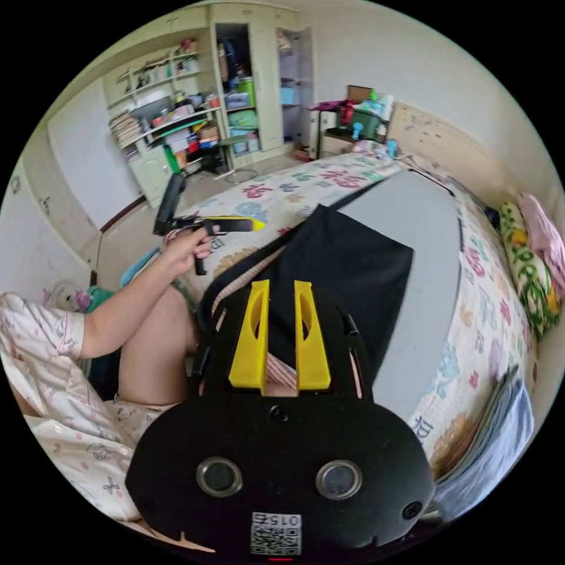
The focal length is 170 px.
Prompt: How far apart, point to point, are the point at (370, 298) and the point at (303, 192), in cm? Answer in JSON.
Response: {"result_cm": 58.0}

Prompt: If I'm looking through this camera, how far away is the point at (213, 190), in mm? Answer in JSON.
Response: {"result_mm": 1950}

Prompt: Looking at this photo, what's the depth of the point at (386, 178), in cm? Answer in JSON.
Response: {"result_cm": 84.2}

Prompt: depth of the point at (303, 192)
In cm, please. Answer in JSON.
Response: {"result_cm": 70.0}

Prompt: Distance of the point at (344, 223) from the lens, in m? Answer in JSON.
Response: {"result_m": 0.521}

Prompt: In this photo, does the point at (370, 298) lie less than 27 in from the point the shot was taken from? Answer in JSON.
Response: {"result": true}

